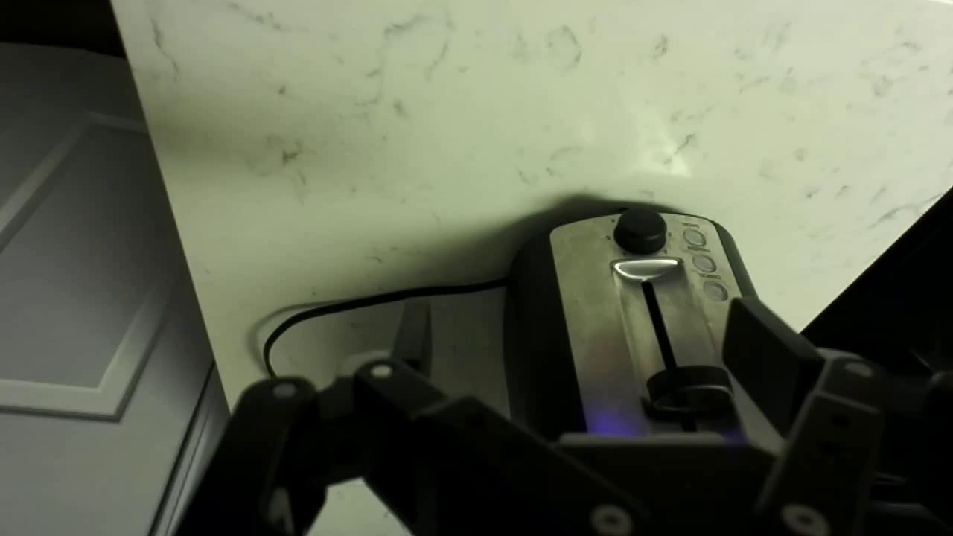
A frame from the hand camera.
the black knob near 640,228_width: 3 centimeters
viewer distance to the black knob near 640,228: 31 centimeters
